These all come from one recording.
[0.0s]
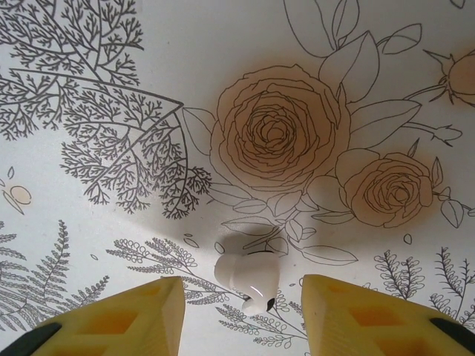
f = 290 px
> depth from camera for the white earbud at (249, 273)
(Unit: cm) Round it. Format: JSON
{"answer_cm": 10}
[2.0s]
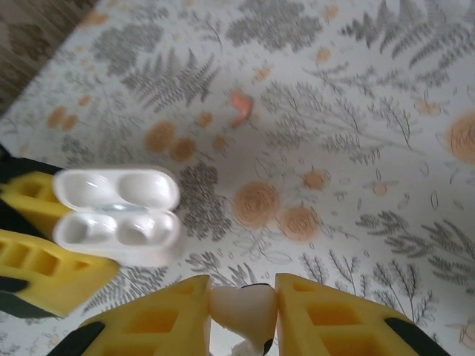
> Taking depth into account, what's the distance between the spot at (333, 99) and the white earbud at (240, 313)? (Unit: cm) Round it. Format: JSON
{"answer_cm": 23}
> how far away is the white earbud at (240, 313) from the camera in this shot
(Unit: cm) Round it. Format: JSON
{"answer_cm": 8}
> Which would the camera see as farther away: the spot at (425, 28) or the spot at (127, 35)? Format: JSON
{"answer": "spot at (127, 35)"}
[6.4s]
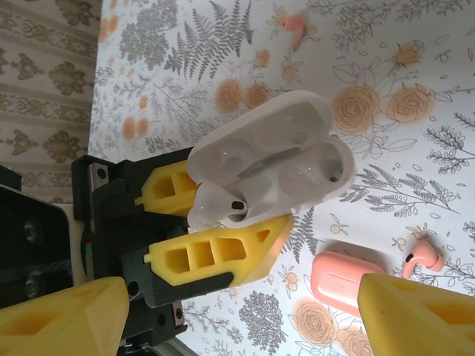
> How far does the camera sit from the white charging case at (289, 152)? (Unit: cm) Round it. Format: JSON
{"answer_cm": 11}
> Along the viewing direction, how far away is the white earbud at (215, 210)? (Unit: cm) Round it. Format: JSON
{"answer_cm": 11}
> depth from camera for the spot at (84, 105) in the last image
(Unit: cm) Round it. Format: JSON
{"answer_cm": 63}
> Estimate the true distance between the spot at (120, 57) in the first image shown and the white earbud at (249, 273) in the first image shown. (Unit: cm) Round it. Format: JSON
{"answer_cm": 8}
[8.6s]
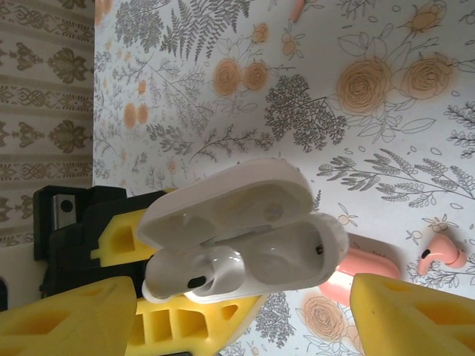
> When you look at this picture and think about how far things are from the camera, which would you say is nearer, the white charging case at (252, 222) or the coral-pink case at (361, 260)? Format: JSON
{"answer": "white charging case"}
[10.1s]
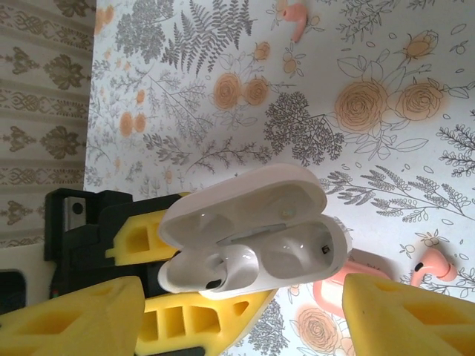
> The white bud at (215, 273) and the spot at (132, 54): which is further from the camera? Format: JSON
{"answer": "spot at (132, 54)"}
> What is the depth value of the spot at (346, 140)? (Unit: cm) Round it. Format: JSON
{"answer_cm": 24}
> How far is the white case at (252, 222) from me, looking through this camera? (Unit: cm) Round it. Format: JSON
{"answer_cm": 10}
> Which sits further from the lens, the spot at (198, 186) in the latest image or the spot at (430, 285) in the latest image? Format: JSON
{"answer": "spot at (198, 186) in the latest image"}
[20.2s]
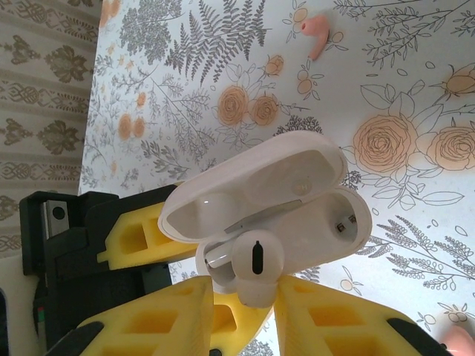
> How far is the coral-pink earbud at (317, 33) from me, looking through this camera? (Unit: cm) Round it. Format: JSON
{"answer_cm": 22}
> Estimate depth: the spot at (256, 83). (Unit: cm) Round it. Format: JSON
{"answer_cm": 27}
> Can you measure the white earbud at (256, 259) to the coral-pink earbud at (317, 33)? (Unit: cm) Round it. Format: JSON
{"answer_cm": 20}
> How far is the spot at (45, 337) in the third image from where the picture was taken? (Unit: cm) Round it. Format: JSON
{"answer_cm": 6}
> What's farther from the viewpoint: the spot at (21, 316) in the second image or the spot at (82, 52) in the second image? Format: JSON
{"answer": "spot at (82, 52) in the second image"}
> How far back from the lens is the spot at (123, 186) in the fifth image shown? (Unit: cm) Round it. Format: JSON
{"answer_cm": 47}
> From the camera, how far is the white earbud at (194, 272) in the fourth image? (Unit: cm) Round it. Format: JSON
{"answer_cm": 10}
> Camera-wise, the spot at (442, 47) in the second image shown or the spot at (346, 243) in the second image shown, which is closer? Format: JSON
{"answer": "spot at (346, 243) in the second image shown"}
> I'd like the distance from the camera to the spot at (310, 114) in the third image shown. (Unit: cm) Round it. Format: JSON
{"answer_cm": 10}
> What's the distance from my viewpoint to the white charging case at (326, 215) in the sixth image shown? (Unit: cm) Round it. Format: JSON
{"answer_cm": 9}
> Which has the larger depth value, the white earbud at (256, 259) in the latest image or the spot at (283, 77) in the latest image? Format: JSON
{"answer": "spot at (283, 77) in the latest image"}
